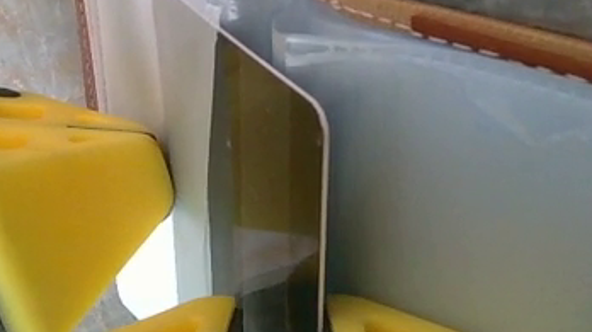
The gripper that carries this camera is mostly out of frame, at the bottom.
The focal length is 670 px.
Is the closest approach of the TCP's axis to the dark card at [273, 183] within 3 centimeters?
yes
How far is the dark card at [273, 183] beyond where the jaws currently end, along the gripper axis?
approx. 0.9 centimeters
